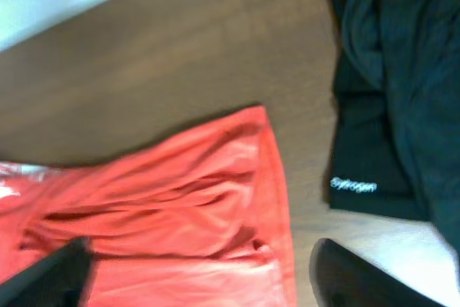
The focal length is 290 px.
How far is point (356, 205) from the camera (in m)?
0.35
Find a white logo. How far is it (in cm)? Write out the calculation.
Position in the image: (339, 183)
Edges: (330, 182), (376, 189)
Size in the image = sqrt((376 - 330)^2 + (189 - 182)^2) = 47 px
Actual size ≈ 5.5 cm
Distance from the camera = focal length * actual size / size in the image = 290 * 5.5 / 47 = 33.9 cm
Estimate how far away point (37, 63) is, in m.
0.49
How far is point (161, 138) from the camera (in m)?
0.43
